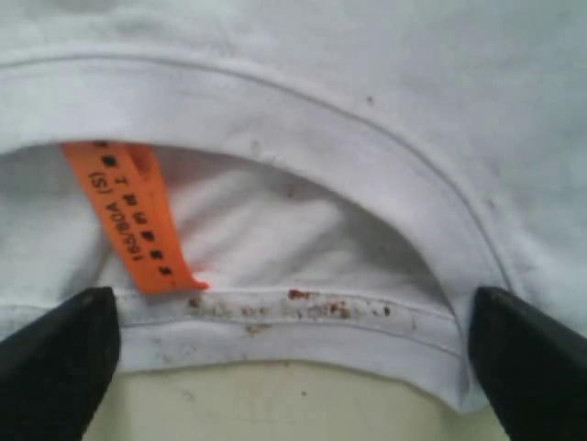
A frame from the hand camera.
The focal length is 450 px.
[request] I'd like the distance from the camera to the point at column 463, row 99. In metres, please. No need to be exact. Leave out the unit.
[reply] 0.11
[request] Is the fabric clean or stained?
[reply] Stained with reddish-brown spots
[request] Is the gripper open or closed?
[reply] Open
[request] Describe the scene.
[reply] A close-up shows a pale garment with a curved, stitched neckline lying on a light yellowish surface. An orange size label with dark printing sits inside the neckline, and reddish-brown spots mark the fabric. Two dark, blurry gripper fingertips show at the left and right edges.
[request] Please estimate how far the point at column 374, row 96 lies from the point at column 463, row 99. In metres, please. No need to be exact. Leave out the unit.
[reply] 0.02
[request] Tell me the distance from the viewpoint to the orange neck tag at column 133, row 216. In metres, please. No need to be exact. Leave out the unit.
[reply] 0.10
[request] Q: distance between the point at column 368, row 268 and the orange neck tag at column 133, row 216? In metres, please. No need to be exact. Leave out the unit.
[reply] 0.06
